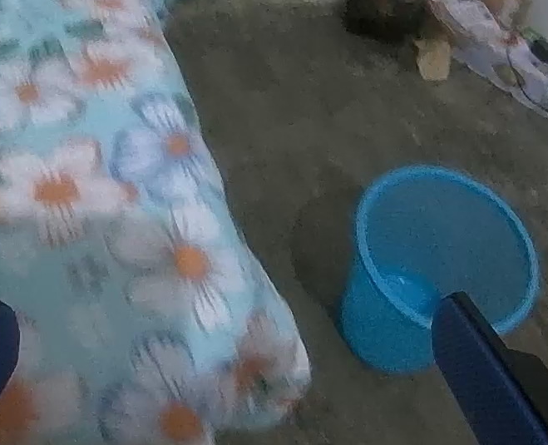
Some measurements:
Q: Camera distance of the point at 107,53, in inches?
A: 11.7 in
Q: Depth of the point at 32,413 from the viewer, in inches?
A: 6.6 in
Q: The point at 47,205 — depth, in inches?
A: 8.7 in
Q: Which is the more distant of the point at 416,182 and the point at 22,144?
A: the point at 416,182
